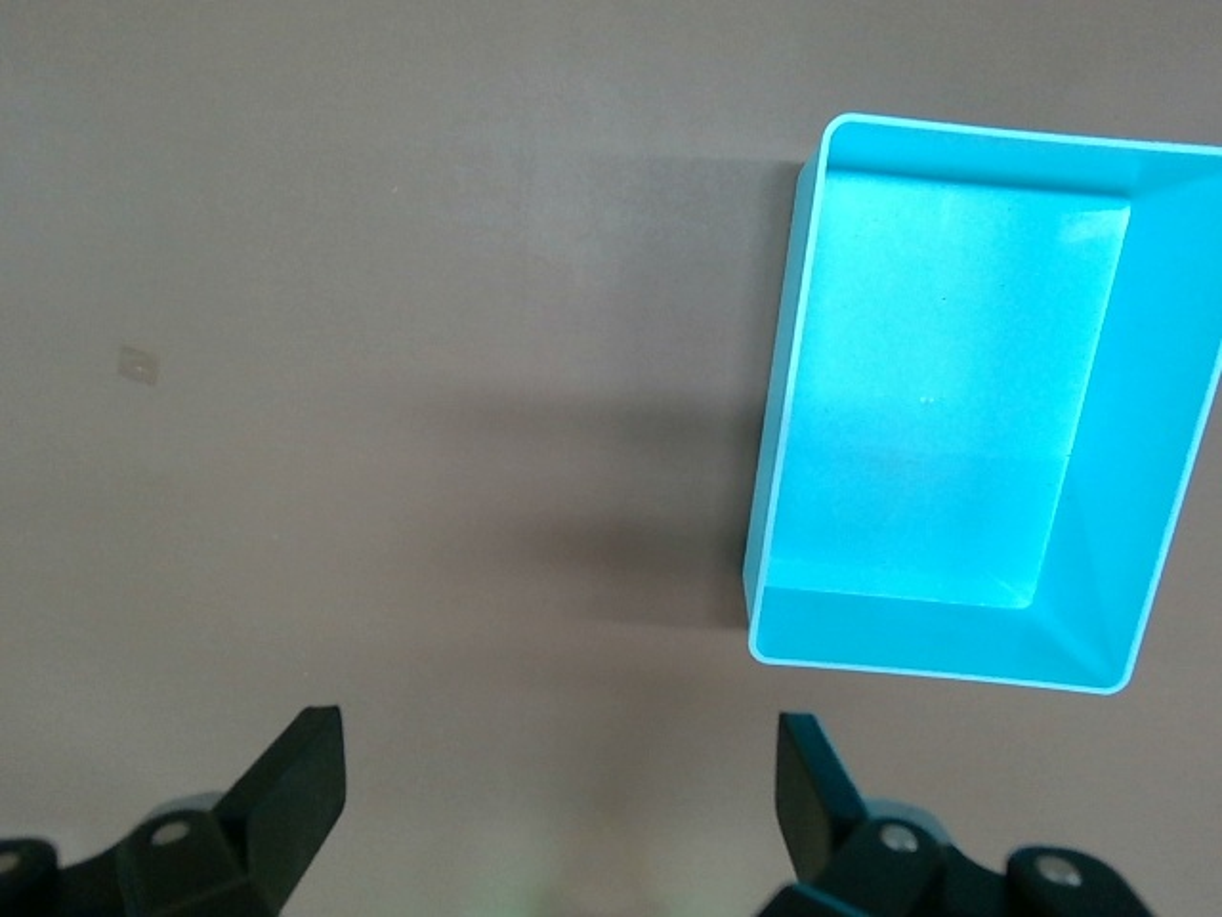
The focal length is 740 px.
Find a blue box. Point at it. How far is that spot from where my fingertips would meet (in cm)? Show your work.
Where the fingertips would meet: at (567, 730), depth: about 16.4 cm
Blue box: at (999, 329), depth: about 51.0 cm
Forward = object depth - fingertip depth = 51.0 - 16.4 = 34.6 cm
Right of the fingertips: about 27.7 cm
Down from the fingertips: about -15.1 cm
Distance = sqrt(forward^2 + right^2 + down^2) = sqrt(34.6^2 + 27.7^2 + (-15.1)^2) = 46.8 cm
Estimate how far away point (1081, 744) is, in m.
0.578
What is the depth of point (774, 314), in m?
0.510
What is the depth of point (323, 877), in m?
0.623
